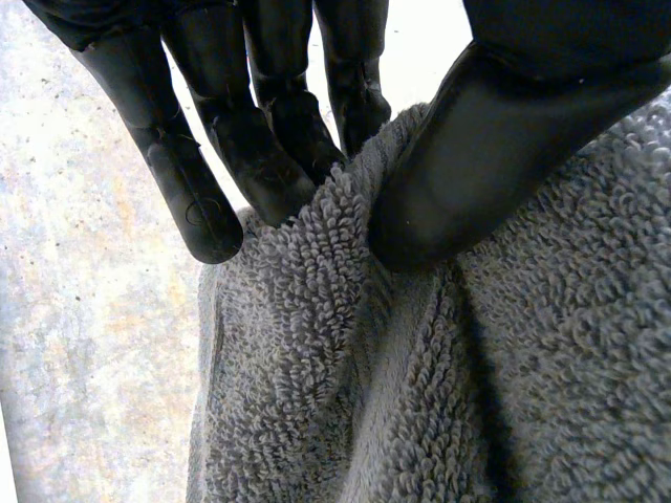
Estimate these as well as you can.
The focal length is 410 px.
Question: In the actual world, the point at x=161, y=285 is how far from the point at x=174, y=259 in centimeters? Roughly is fine. Reply in plain English.
Answer: Looks like 5 cm.

Question: So how far is the point at x=34, y=431 from the point at x=37, y=365 in centimeters? Roughly is fine. Reply in plain English.
Answer: ~9 cm

Question: Report the depth value at the point at x=131, y=220. In centimeters, please. Roughly is fine. Reply in plain English.
Answer: Looks like 67 cm.

